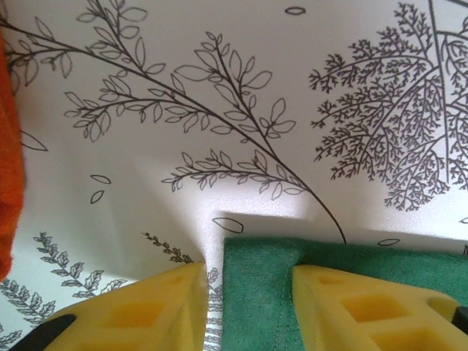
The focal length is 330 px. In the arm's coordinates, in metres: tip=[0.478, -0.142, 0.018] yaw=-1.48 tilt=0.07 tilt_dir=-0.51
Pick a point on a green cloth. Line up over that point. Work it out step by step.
Green cloth: pixel (260, 318)
Spot straight below the gripper: (264, 275)
Gap right in the picture ≈ -0.001 m
Gap up in the picture ≈ -0.016 m
Picture right, in the arm's axes = (cos(yaw), sin(yaw)) = (cos(-1.48), sin(-1.48)) = (0.091, -0.996)
Picture up, in the arm's axes = (-sin(yaw), cos(yaw)) = (0.996, 0.091)
Move = gap right × picture right + gap up × picture up = -0.001 × (0.091, -0.996) + (-0.016) × (0.996, 0.091) = (-0.016, 0.000) m
Target = tip + move = (0.478, -0.142) + (-0.016, 0.000) = (0.462, -0.142) m
Distance to move = √((-0.016)² + 0.000²) = 0.016 m
Lined up already (within 0.02 m)? 0.016 < 0.02, so yes
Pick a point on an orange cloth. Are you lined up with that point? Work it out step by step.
Orange cloth: pixel (7, 170)
Spot straight below the gripper: (264, 275)
Gap right in the picture ≈ -0.057 m
Gap up in the picture ≈ 0.038 m
Picture right, in the arm's axes = (cos(yaw), sin(yaw)) = (cos(-1.48), sin(-1.48)) = (0.091, -0.996)
Picture up, in the arm's axes = (-sin(yaw), cos(yaw)) = (0.996, 0.091)
Move = gap right × picture right + gap up × picture up = -0.057 × (0.091, -0.996) + 0.038 × (0.996, 0.091) = (0.033, 0.060) m
Target = tip + move = (0.478, -0.142) + (0.033, 0.060) = (0.511, -0.082) m
Distance to move = √(0.033² + 0.060²) = 0.068 m
Lined up (within 0.02 m)? 0.068 ≥ 0.02, so no
